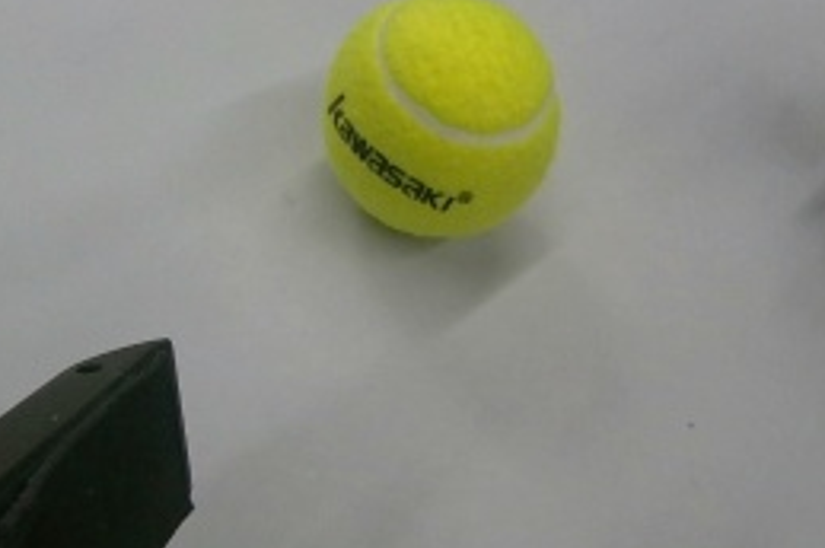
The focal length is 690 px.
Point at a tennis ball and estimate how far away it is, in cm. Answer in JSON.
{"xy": [441, 119], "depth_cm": 16.6}
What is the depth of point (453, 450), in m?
0.19
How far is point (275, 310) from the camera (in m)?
0.19
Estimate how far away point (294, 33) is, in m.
0.25
